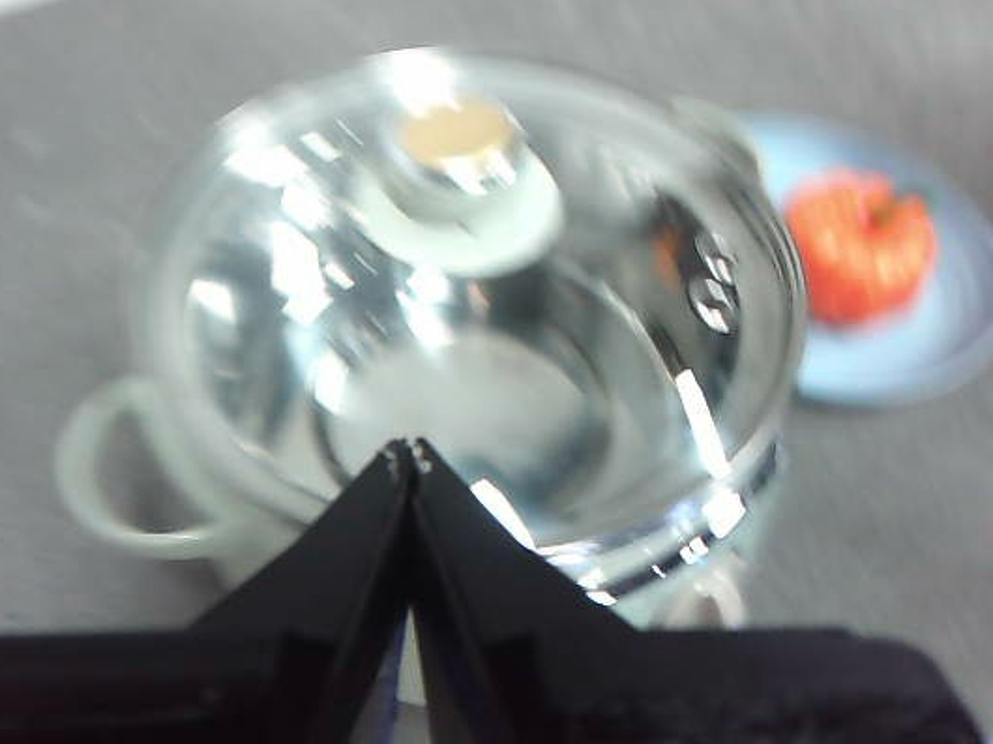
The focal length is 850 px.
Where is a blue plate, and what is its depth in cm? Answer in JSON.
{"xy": [911, 355], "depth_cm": 44.1}
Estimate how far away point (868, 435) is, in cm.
41.9
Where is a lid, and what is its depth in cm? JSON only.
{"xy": [488, 257], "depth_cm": 27.5}
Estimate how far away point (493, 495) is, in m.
0.396
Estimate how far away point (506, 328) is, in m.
0.450
